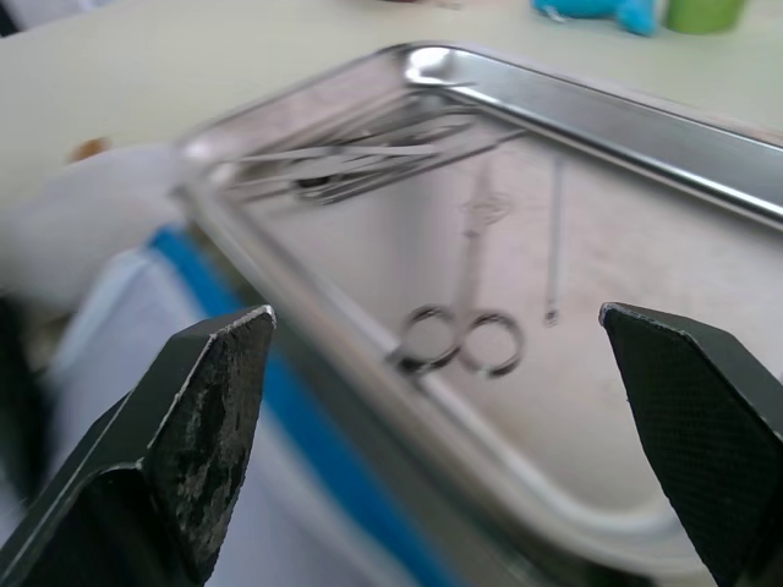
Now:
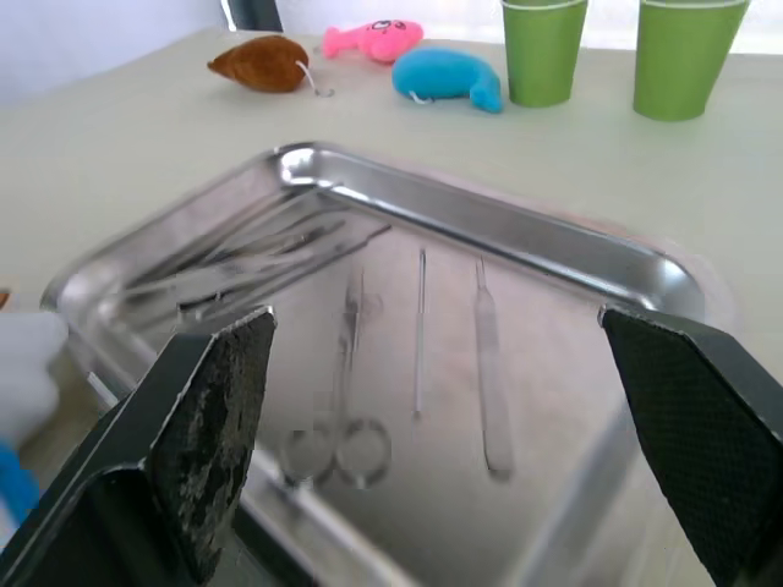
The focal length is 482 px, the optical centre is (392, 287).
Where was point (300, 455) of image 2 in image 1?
[420, 337]
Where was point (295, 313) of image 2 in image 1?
[416, 202]
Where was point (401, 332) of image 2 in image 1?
[535, 233]
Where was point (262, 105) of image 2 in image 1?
[381, 13]
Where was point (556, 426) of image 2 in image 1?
hidden
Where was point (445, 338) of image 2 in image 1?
[585, 244]
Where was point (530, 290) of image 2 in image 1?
[689, 208]
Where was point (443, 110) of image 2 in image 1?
[583, 28]
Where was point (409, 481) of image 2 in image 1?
[542, 376]
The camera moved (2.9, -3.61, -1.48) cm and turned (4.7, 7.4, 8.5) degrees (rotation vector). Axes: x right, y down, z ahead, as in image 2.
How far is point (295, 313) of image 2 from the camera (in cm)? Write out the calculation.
In image 1: (416, 202)
Lens distortion: small
Corrected for the turn = (416, 202) rotated by (-4.7, -7.4, -8.5) degrees = (344, 244)
Shift in y = 244 − 313 = -69 px
Pixels from centre = 244 − 287 = -43 px
Depth = (focal length × move down − pixels from centre × move ahead) ÷ shift = (482 × (-3.61) − (-43) × (-1.48)) ÷ (-69) = (-1740.02 − 63.64) ÷ (-69) = -1803.66 ÷ (-69) = 26.1 cm
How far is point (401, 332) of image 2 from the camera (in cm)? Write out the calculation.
In image 1: (535, 233)
Lens distortion: small
Corrected for the turn = (535, 233) rotated by (-4.7, -7.4, -8.5) degrees = (463, 258)
Shift in y = 258 − 332 = -74 px
Pixels from centre = 258 − 287 = -29 px
Depth = (focal length × move down − pixels from centre × move ahead) ÷ shift = (482 × (-3.61) − (-29) × (-1.48)) ÷ (-74) = (-1740.02 − 42.92) ÷ (-74) = -1782.94 ÷ (-74) = 24.1 cm
